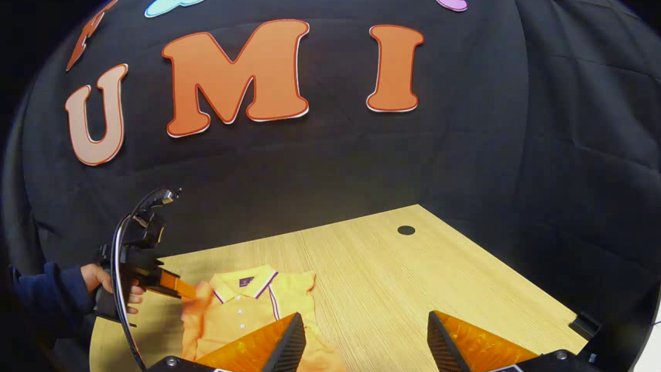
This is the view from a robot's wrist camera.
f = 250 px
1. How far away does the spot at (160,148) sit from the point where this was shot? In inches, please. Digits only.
20.4
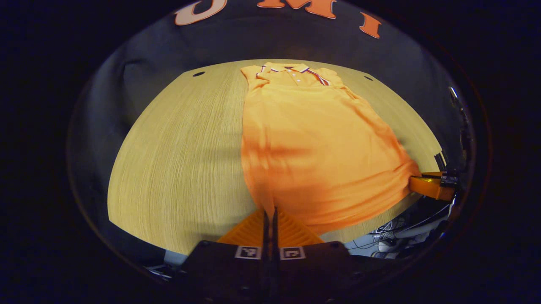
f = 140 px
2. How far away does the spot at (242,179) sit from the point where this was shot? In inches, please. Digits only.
6.2
